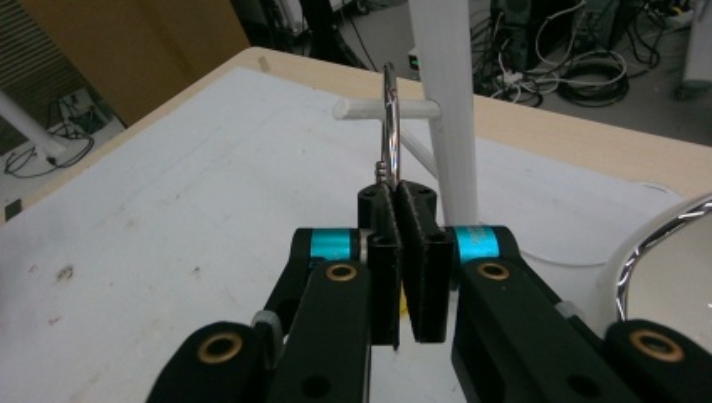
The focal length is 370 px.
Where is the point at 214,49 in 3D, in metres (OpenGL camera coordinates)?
(-0.687, 0.737, -1.766)

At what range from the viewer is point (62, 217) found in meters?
0.424

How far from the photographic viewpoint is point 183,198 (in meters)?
0.385

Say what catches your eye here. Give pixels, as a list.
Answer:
- short white peg (376, 108)

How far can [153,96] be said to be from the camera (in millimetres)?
1725

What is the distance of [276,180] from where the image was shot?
14.28 inches

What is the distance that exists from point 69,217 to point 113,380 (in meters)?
0.248

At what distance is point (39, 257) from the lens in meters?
0.384

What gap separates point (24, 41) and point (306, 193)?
280.2 cm

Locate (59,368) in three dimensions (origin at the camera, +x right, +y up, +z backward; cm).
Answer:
(-23.0, -13.0, -28.2)

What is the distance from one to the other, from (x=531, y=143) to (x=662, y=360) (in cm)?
29.8

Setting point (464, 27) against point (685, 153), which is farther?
point (685, 153)

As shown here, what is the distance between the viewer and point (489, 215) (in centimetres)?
26.5

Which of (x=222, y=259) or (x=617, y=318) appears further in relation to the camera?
(x=222, y=259)

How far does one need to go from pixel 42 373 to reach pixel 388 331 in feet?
1.113

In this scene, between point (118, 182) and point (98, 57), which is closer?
point (118, 182)

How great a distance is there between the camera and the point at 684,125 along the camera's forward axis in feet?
3.662

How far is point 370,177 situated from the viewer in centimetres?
32.8
